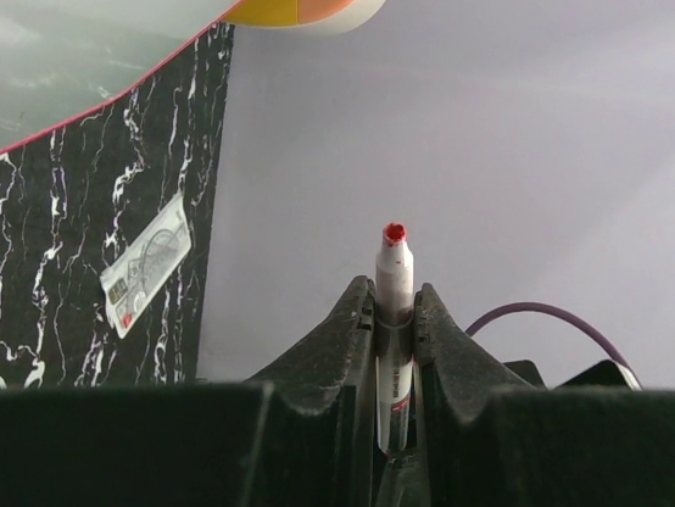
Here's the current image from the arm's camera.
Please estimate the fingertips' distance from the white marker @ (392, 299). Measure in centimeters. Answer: 3.5 centimetres.
